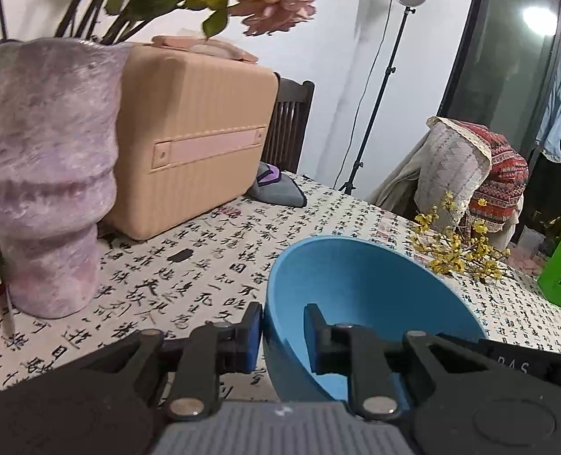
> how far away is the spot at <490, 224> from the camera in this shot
~110.8cm
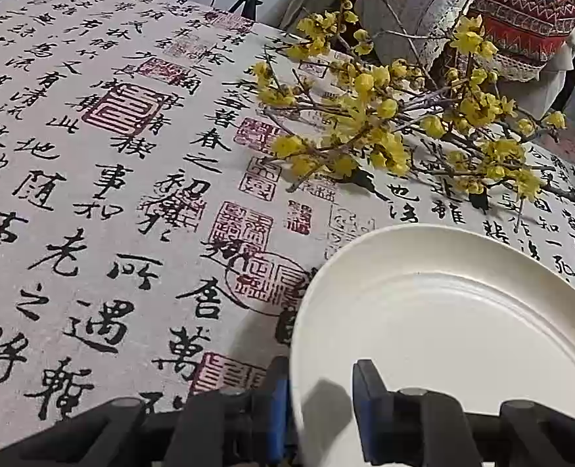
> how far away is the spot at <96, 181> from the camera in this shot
~22.2cm
